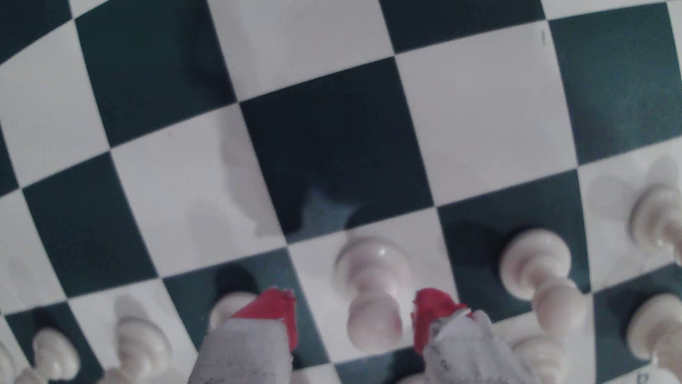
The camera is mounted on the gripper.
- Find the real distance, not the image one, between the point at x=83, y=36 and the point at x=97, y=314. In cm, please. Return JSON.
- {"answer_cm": 8.1}
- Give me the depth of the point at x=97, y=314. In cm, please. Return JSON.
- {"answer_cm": 14.2}
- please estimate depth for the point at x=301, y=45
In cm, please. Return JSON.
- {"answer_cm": 11.6}
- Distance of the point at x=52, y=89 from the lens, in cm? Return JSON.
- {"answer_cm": 12.1}
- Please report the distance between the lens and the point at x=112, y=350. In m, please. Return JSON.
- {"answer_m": 0.146}
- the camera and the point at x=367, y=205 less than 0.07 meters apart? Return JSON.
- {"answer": false}
